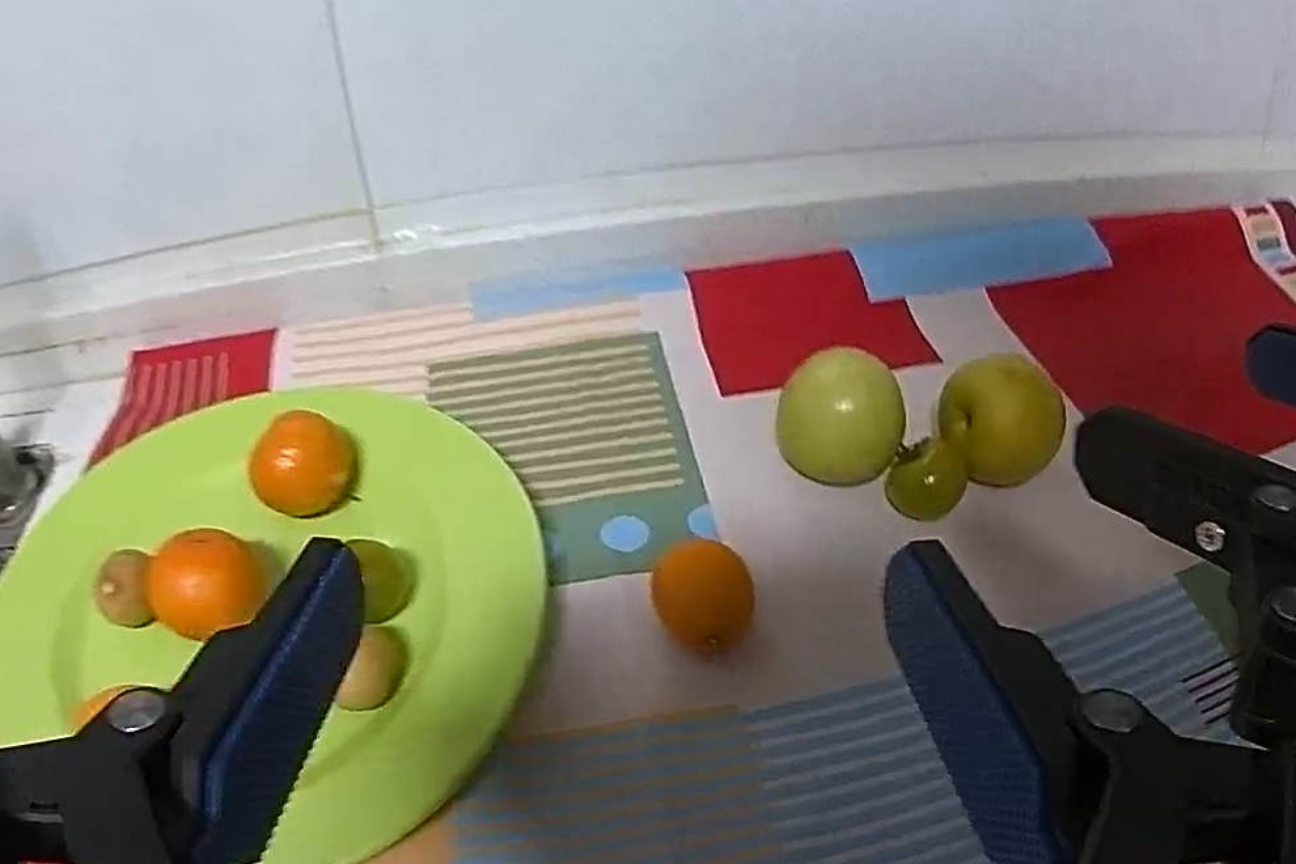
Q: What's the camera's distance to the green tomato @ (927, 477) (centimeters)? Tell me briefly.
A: Relative to the camera, the green tomato @ (927, 477) sits at a depth of 26.2 cm.
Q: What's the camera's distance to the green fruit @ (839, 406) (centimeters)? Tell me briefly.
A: Relative to the camera, the green fruit @ (839, 406) sits at a depth of 27.5 cm.
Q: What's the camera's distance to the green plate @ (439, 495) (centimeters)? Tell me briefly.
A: Relative to the camera, the green plate @ (439, 495) sits at a depth of 28.0 cm.
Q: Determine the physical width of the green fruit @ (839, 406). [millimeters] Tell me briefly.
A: The green fruit @ (839, 406) measures 47 mm across.
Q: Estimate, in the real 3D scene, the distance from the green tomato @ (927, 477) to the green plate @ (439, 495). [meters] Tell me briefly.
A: The green tomato @ (927, 477) and the green plate @ (439, 495) sit about 0.172 m from each other.
